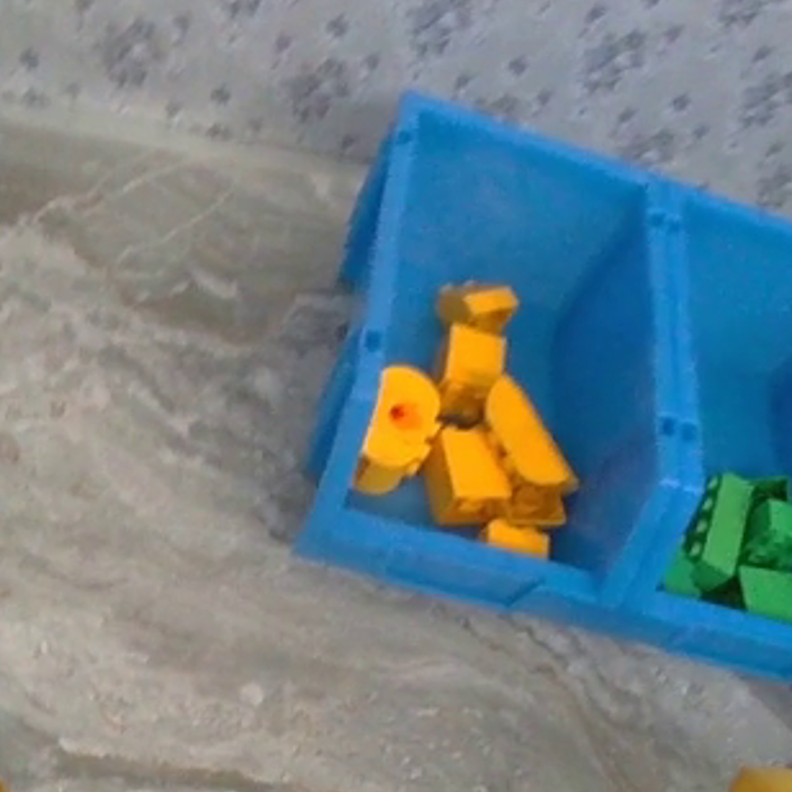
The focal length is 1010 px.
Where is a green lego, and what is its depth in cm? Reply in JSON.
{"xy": [785, 533], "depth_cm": 53.0}
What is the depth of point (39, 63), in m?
0.604
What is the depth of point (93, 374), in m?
0.521
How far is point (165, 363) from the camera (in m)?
0.538
